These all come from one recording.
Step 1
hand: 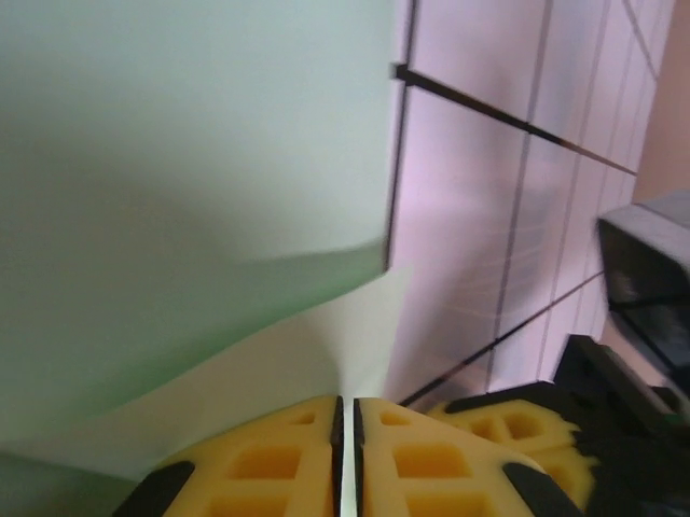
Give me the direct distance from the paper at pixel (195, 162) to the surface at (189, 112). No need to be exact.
8 millimetres
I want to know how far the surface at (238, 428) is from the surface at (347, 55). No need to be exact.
78 millimetres
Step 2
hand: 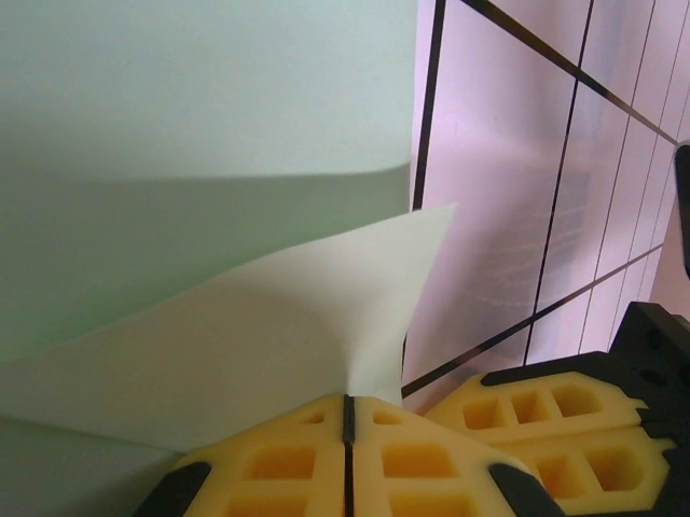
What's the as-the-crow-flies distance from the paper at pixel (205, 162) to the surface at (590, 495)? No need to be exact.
99 millimetres
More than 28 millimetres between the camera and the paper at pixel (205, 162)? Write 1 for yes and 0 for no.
1
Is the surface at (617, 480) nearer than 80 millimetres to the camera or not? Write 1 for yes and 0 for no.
0
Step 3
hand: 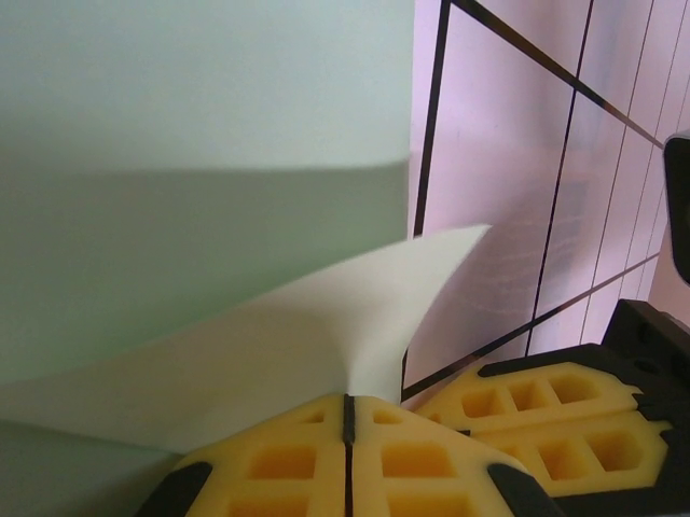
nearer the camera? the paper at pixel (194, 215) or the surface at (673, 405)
the paper at pixel (194, 215)
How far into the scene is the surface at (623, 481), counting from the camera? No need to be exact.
86 millimetres
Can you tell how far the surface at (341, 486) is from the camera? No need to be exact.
59 millimetres
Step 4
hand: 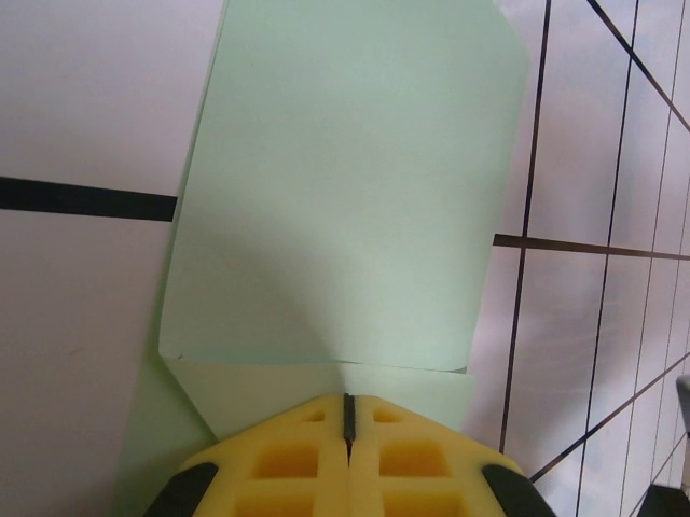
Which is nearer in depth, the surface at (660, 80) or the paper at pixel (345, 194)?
the paper at pixel (345, 194)
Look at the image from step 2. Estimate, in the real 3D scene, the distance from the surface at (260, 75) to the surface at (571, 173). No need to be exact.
163 millimetres
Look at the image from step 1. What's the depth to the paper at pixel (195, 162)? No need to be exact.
69 millimetres
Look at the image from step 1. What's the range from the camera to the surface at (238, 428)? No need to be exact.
76 millimetres
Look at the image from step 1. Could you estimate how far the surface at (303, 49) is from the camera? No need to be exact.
82 millimetres
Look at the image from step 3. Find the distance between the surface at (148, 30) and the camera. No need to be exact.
53 millimetres
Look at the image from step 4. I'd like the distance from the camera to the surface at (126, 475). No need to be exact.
66 millimetres
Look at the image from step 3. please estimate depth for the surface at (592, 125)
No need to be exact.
194 millimetres
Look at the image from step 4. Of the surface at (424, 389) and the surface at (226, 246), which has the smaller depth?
the surface at (226, 246)
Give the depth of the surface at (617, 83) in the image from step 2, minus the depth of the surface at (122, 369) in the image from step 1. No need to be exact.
139 millimetres
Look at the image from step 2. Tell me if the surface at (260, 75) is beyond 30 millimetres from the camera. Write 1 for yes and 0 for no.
1
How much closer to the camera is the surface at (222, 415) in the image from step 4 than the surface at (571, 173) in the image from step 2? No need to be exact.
107 millimetres
